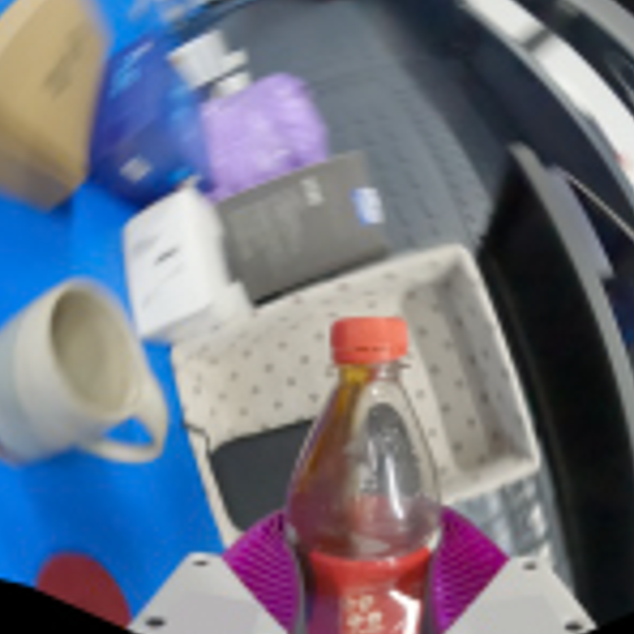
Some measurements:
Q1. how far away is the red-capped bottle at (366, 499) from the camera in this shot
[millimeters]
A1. 94 millimeters

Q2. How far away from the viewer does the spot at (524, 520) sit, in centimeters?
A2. 36.2 centimeters

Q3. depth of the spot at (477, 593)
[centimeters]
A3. 6.7 centimeters

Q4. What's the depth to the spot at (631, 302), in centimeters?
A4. 39.5 centimeters

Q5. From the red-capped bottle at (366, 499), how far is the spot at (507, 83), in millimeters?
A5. 827 millimeters

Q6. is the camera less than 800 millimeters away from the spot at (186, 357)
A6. yes

